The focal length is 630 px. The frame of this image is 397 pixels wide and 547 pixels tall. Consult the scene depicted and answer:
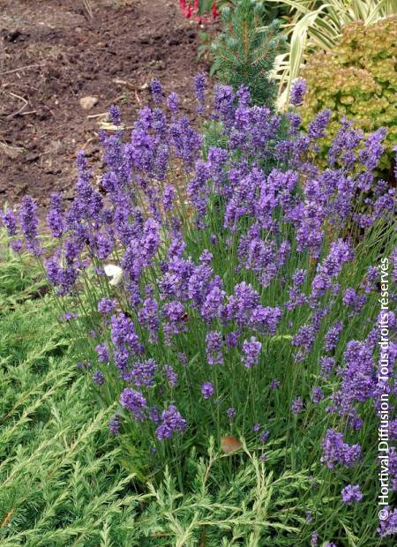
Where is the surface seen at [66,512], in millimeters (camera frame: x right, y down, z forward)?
(-467, 845, 2246)

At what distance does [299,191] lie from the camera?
3.21m

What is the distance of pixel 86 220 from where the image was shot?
259 centimetres

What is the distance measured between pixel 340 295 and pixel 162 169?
971mm

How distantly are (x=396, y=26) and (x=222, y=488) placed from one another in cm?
317

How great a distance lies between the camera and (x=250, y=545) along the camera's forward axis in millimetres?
1915

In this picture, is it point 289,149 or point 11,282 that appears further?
point 11,282

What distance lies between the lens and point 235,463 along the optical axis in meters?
2.43

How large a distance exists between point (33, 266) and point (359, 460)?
2276mm

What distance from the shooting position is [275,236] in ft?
9.14

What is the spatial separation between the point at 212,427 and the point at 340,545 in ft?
2.02

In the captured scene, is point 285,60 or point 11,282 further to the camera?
point 285,60

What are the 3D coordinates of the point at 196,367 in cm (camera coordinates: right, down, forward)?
(-1, 37, 249)

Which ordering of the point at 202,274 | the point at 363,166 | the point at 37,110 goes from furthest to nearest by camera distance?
the point at 37,110 → the point at 363,166 → the point at 202,274

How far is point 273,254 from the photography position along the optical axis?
2.45m

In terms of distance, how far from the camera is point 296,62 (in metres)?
4.96

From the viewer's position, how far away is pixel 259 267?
86.6 inches

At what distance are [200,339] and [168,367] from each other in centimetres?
34

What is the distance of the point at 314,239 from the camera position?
2.25m

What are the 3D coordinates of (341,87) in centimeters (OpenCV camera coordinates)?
(85, -110, 375)

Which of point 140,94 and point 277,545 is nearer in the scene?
point 277,545

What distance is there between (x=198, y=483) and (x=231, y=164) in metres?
1.47

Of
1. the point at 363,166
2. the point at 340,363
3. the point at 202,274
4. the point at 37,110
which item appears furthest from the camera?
the point at 37,110
